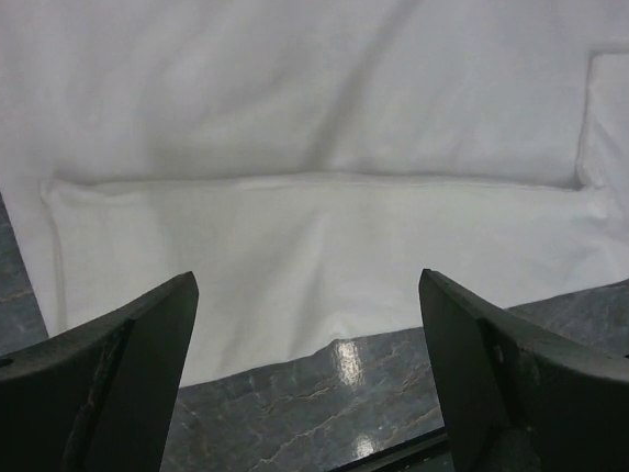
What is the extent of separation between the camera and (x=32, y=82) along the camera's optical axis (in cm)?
24.2

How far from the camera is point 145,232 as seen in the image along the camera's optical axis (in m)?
0.268

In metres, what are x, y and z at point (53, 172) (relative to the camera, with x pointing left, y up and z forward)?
(0.155, 0.037, 0.250)

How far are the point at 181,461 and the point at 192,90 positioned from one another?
0.247 m

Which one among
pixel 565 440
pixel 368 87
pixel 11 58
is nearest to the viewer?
pixel 565 440

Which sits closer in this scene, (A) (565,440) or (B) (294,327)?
(A) (565,440)

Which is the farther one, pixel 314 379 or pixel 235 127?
pixel 314 379

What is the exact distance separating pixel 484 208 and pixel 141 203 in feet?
0.818

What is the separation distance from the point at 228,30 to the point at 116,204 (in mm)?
129

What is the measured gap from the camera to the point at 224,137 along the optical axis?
275 mm

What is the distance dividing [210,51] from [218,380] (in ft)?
0.711

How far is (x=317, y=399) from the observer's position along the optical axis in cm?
31.7

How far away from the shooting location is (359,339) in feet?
1.052

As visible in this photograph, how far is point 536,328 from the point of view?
9.4 centimetres

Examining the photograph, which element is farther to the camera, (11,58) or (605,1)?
(605,1)

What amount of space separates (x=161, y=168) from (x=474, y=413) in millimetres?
229

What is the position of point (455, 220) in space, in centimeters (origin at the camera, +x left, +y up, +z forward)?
(-10.6, 1.2, 32.7)

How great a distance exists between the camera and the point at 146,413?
105 millimetres

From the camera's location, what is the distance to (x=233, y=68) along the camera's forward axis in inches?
10.67

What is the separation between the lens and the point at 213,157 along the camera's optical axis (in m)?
0.275

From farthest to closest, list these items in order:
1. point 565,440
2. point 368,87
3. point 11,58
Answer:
point 368,87
point 11,58
point 565,440

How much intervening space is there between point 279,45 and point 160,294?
21.2 cm

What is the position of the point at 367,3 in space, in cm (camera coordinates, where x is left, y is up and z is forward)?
(-3.6, 15.8, 28.8)
